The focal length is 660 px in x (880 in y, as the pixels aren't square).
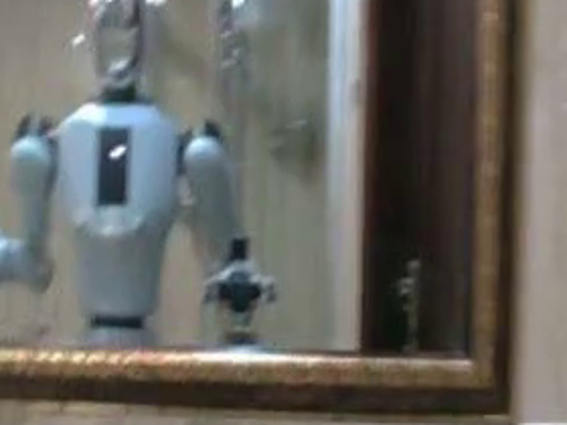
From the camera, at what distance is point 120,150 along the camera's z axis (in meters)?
1.495

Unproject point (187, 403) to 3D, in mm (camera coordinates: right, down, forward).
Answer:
(-105, 155, 697)

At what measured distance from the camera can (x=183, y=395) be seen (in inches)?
27.37

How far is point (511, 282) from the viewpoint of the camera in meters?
0.728

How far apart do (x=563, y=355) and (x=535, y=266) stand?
8.0cm

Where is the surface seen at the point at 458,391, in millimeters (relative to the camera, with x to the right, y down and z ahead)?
(186, 145, 715)

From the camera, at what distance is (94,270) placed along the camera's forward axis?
1.489 meters

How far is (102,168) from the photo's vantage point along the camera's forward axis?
58.48 inches

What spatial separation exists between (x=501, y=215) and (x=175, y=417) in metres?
0.384

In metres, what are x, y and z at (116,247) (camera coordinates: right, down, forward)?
(-0.386, 0.062, 1.493)

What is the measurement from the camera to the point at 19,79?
307.4 cm

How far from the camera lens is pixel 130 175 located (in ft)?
4.902

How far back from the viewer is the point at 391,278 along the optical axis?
1.878m

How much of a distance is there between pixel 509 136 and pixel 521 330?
0.522 ft

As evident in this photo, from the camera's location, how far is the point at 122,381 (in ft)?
2.249
